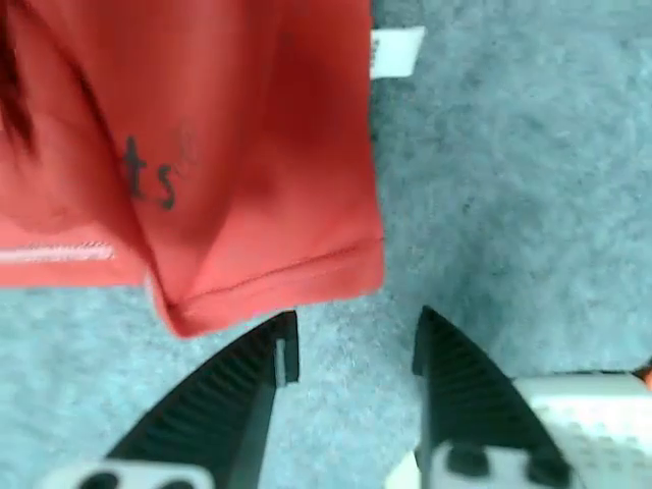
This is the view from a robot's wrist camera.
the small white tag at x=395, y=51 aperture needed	1.3 centimetres
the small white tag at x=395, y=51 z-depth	12.5 centimetres
